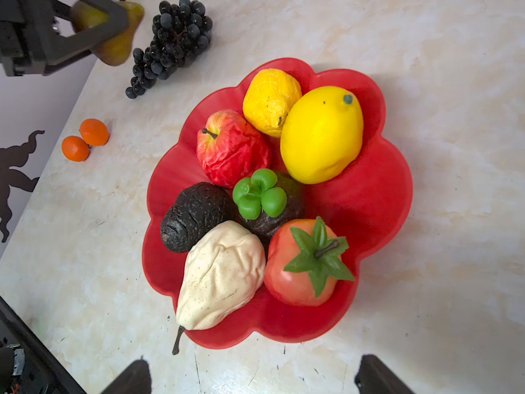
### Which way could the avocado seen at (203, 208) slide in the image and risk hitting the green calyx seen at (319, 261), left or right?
right

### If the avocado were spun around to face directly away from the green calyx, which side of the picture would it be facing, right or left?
left

